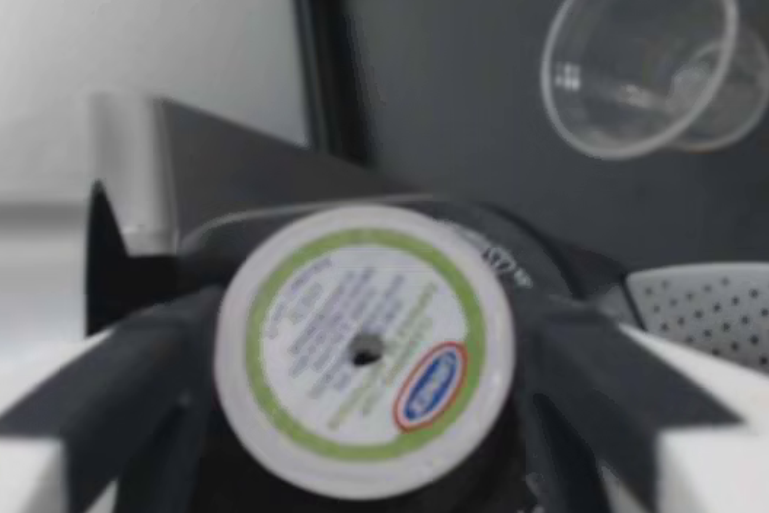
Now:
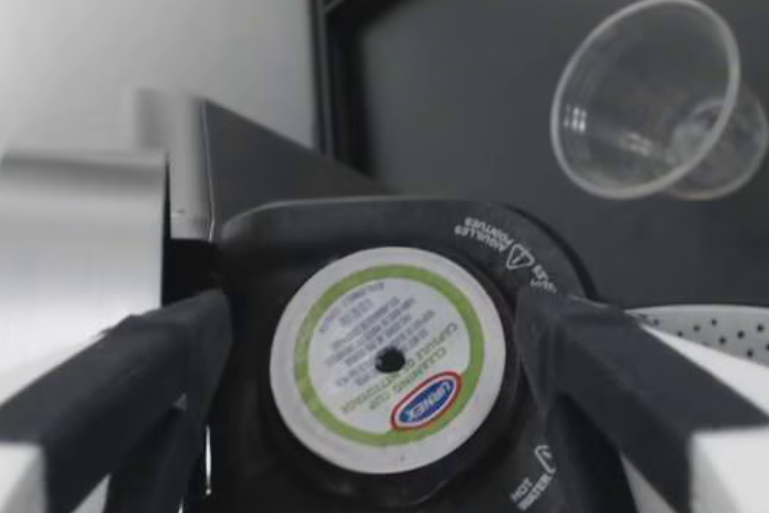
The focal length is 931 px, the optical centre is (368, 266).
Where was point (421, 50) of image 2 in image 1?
[406, 11]
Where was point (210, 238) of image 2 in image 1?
[174, 250]
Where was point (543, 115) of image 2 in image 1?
[533, 74]
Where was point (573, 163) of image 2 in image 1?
[568, 124]
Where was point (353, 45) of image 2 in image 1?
[336, 11]
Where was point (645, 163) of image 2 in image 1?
[645, 117]
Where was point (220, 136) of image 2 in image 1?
[182, 137]
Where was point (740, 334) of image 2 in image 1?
[753, 293]
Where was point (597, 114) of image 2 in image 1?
[591, 69]
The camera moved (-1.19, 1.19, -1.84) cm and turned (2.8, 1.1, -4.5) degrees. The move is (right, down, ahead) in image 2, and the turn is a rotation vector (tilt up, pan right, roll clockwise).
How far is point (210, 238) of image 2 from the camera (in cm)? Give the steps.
Match in image 1: (174, 250)
Lens distortion: small
Without the rotation = (174, 250) rotated by (-2.8, -1.1, 4.5) degrees = (155, 280)
Disparity in x = 155 − 210 = -55 px
Pixels from centre = 155 − 368 = -213 px
Depth = (focal length × move right − pixels from centre × move ahead) / disparity = (931 × (-1.19) − (-213) × (-1.84)) / (-55) = (-1107.89 − 391.92) / (-55) = -1499.81 / (-55) = 27.3 cm
